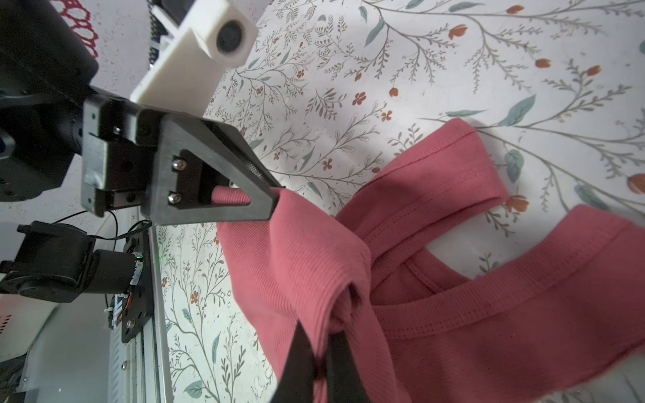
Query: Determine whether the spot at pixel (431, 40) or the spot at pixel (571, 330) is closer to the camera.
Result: spot at pixel (571, 330)
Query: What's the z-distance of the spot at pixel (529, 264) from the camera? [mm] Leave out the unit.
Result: 126
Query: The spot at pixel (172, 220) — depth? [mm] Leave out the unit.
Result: 140
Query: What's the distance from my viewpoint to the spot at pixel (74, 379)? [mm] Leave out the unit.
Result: 406
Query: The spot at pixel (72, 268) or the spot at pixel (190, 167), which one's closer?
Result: spot at pixel (190, 167)
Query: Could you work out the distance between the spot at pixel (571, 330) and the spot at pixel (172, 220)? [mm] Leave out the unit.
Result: 222
